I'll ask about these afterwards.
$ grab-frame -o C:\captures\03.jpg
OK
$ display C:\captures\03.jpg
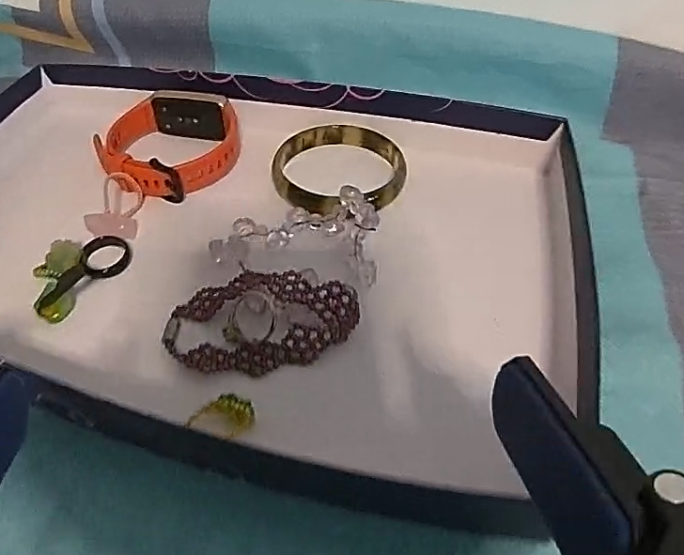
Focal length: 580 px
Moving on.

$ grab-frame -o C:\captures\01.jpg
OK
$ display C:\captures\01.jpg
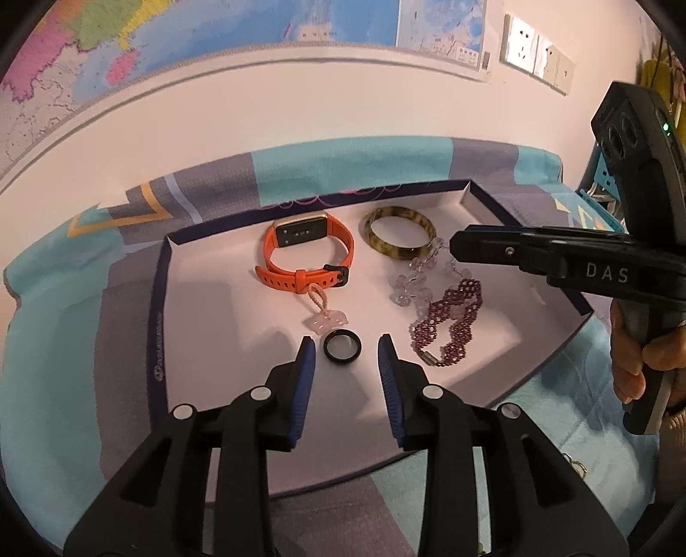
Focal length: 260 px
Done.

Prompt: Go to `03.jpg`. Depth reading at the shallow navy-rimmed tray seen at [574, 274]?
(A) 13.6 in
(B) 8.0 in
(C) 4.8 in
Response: B

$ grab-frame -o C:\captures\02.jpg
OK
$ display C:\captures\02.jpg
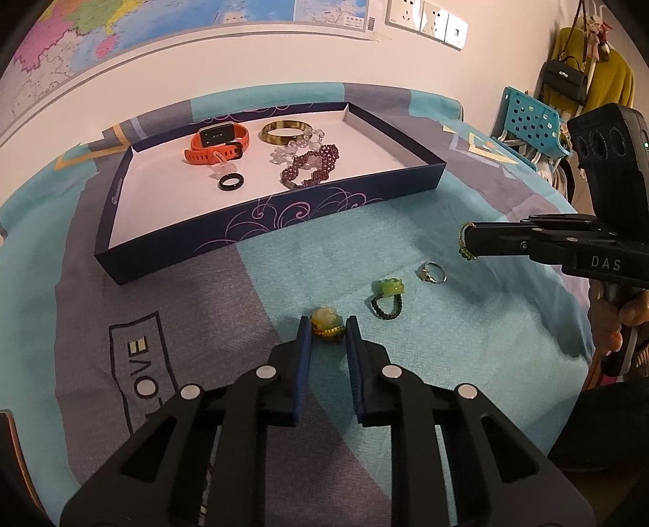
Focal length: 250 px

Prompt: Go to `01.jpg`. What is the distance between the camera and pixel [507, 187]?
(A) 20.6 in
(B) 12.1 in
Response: B

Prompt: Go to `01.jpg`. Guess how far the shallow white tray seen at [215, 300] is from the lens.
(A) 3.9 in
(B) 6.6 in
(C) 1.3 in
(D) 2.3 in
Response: B

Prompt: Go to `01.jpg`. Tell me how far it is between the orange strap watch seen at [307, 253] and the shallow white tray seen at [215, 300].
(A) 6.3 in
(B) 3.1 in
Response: B

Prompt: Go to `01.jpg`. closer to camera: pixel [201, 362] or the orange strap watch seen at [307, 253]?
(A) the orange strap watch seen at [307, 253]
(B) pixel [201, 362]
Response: B

